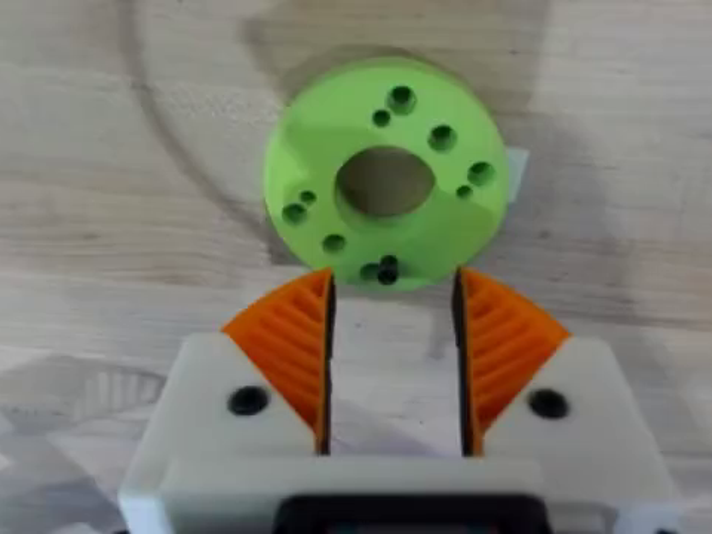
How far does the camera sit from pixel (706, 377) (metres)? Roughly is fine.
Somewhere near 0.26 metres.
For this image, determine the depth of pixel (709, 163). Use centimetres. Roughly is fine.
I'd say 20 centimetres.
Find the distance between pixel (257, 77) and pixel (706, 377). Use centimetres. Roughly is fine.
Roughly 25 centimetres in a straight line.
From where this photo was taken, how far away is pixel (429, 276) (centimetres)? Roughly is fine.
Maybe 21 centimetres.
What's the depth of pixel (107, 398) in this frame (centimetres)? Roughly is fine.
Approximately 29 centimetres.
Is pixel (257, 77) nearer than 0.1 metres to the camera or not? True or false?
false
